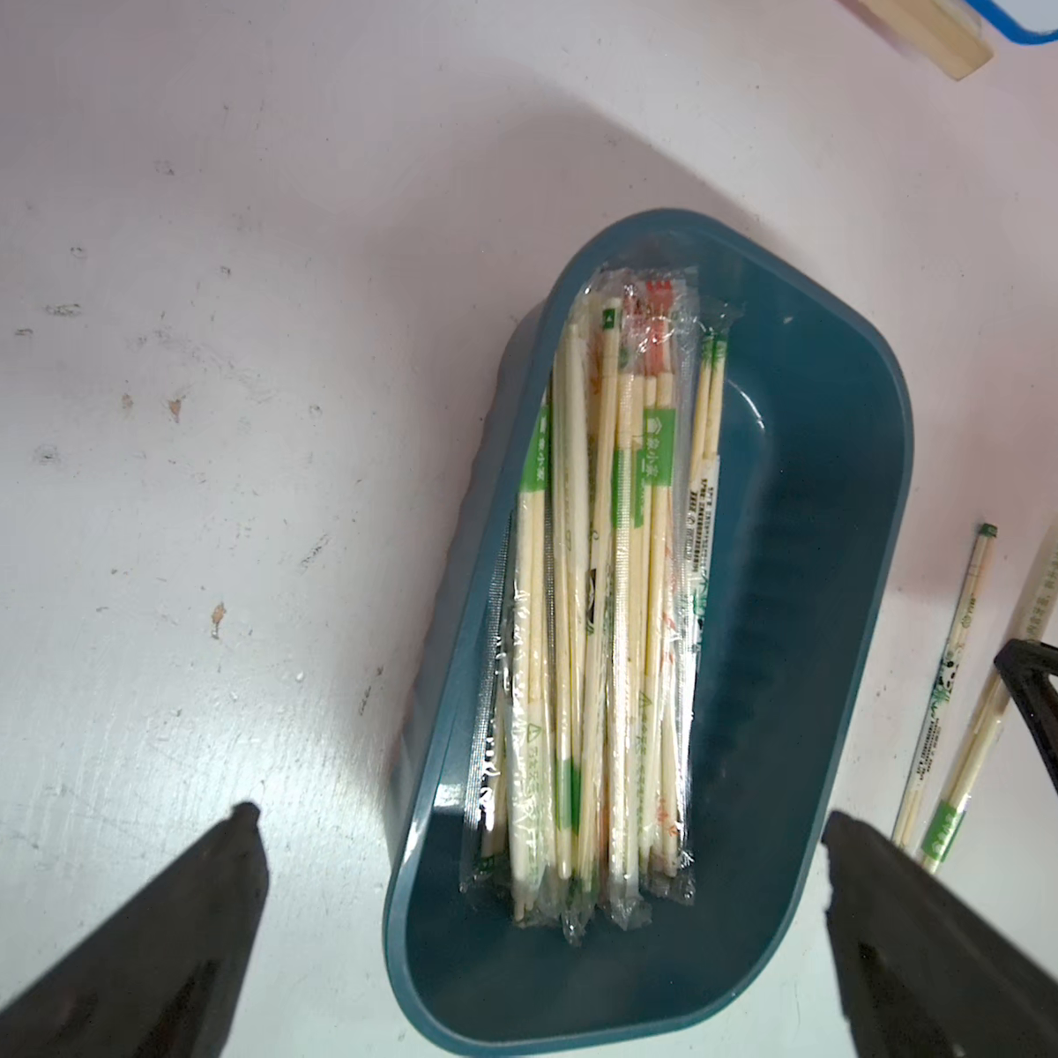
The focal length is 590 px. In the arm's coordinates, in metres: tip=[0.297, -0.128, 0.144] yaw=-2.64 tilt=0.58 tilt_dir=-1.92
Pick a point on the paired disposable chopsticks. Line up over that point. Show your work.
Paired disposable chopsticks: at (601, 597)
Spot straight below the gripper: (374, 638)
Error right in the picture ≈ 0.078 m
Error up in the picture ≈ 0.012 m
Picture right, in the arm's axes = (cos(yaw), sin(yaw)) = (cos(-2.64), sin(-2.64)) = (-0.877, -0.481)
Picture up, in the arm's axes = (-sin(yaw), cos(yaw)) = (0.481, -0.877)
Move = error right × picture right + error up × picture up = 0.078 × (-0.877, -0.481) + 0.012 × (0.481, -0.877) = (-0.063, -0.048) m
Goal = tip + move = (0.297, -0.128) + (-0.063, -0.048) = (0.234, -0.176) m
Distance to move = √((-0.063)² + (-0.048)²) = 0.079 m
Lined up already (within 0.02 m)? 0.079 ≥ 0.02, so no
